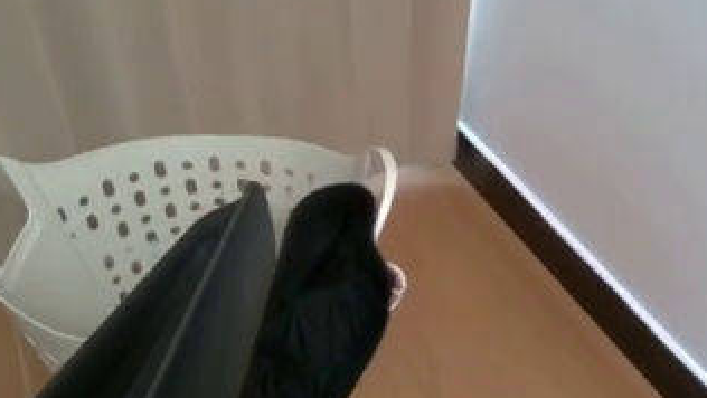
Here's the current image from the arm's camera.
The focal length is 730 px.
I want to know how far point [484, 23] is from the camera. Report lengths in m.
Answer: About 1.350 m.
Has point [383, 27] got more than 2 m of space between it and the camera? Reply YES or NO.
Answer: NO.
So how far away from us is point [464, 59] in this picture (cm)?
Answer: That's 142.1 cm.
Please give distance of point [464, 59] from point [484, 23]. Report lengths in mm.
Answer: Around 93 mm.
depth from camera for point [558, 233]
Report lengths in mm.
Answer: Close to 1260 mm.
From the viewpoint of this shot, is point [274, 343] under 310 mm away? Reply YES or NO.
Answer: NO.
